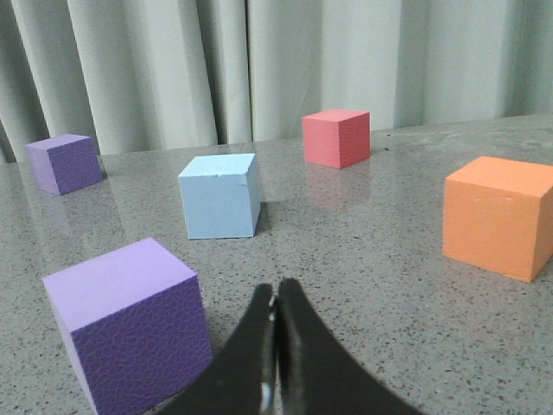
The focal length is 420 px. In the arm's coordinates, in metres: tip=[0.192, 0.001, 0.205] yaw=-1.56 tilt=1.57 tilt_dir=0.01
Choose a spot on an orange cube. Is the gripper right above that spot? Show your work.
Orange cube: pixel (498, 199)
Going straight down, the gripper lands: below the picture
Gap right in the picture ≈ 0.137 m
Gap up in the picture ≈ 0.162 m
Picture right, in the arm's axes = (cos(yaw), sin(yaw)) = (cos(-1.56), sin(-1.56)) = (0.011, -1.000)
Picture up, in the arm's axes = (-sin(yaw), cos(yaw)) = (1.000, 0.011)
Move = gap right * picture right + gap up * picture up = 0.137 * (0.011, -1.000) + 0.162 * (1.000, 0.011) = (0.164, -0.135) m
Goal = tip + move = (0.192, 0.001) + (0.164, -0.135) = (0.356, -0.134) m
Distance to move = sqrt(0.164^2 + (-0.135)^2) = 0.212 m
Lined up (within 0.02 m)? 0.212 >= 0.02, so no
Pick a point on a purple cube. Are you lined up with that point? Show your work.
Purple cube: pixel (127, 307)
Going straight down, the gripper lands: below the picture
Gap right in the picture ≈ -0.074 m
Gap up in the picture ≈ 0.067 m
Picture right, in the arm's axes = (cos(yaw), sin(yaw)) = (cos(-1.56), sin(-1.56)) = (0.011, -1.000)
Picture up, in the arm's axes = (-sin(yaw), cos(yaw)) = (1.000, 0.011)
Move = gap right * picture right + gap up * picture up = -0.074 * (0.011, -1.000) + 0.067 * (1.000, 0.011) = (0.066, 0.075) m
Goal = tip + move = (0.192, 0.001) + (0.066, 0.075) = (0.258, 0.076) m
Distance to move = sqrt(0.066^2 + 0.075^2) = 0.100 m
Lined up (within 0.02 m)? 0.100 >= 0.02, so no
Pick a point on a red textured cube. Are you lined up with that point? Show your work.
Red textured cube: pixel (337, 134)
Going straight down, the gripper lands: below the picture
Gap right in the picture ≈ 0.066 m
Gap up in the picture ≈ 0.411 m
Picture right, in the arm's axes = (cos(yaw), sin(yaw)) = (cos(-1.56), sin(-1.56)) = (0.011, -1.000)
Picture up, in the arm's axes = (-sin(yaw), cos(yaw)) = (1.000, 0.011)
Move = gap right * picture right + gap up * picture up = 0.066 * (0.011, -1.000) + 0.411 * (1.000, 0.011) = (0.412, -0.061) m
Goal = tip + move = (0.192, 0.001) + (0.412, -0.061) = (0.604, -0.060) m
Distance to move = sqrt(0.412^2 + (-0.061)^2) = 0.416 m
Lined up (within 0.02 m)? 0.416 >= 0.02, so no
